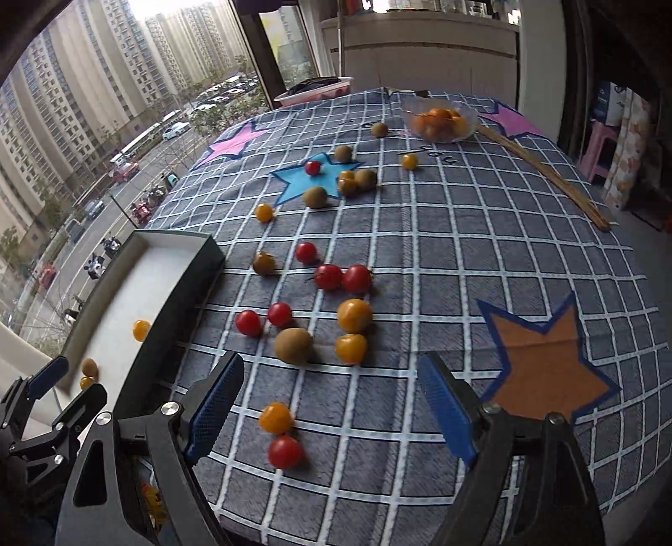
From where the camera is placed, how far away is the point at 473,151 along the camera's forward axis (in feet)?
0.936

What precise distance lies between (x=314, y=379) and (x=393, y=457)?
0.076 m

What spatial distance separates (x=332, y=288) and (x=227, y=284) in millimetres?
110

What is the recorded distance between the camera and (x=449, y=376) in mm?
86

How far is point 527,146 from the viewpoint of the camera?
0.271 meters

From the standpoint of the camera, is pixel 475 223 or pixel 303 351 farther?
pixel 475 223

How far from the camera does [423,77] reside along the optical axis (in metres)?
1.035

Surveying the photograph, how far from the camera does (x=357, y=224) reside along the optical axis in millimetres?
245

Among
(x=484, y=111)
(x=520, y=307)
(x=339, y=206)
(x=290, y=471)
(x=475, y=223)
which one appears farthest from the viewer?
(x=484, y=111)

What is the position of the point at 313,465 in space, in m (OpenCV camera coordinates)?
(-0.009, 0.115, 0.134)

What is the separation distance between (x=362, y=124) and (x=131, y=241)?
424 millimetres

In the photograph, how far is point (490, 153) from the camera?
0.277 metres

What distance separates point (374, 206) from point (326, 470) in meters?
0.239

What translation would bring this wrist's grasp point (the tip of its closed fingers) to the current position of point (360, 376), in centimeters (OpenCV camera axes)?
(2.1, 2.4, 3.4)

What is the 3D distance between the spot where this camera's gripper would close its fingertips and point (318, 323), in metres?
0.066

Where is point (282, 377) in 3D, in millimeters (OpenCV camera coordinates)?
(-34, 67, 176)

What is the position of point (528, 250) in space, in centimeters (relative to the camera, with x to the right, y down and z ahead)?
(18.5, -3.3, 18.3)

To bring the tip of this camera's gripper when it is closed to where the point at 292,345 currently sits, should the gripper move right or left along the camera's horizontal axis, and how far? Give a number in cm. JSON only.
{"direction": "left", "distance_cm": 2.5}

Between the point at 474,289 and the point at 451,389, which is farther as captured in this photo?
the point at 474,289

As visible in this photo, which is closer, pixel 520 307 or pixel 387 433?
pixel 387 433

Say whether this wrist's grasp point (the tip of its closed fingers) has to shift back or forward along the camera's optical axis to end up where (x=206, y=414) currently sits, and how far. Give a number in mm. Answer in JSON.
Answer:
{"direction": "back", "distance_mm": 59}

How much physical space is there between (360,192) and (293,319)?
0.536 ft

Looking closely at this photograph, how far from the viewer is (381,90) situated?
45.5 cm

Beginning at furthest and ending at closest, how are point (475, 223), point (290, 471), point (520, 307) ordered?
point (475, 223) → point (520, 307) → point (290, 471)

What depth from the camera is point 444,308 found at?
176 mm

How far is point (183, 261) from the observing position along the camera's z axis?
27.9 centimetres

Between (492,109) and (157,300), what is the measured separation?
687 millimetres
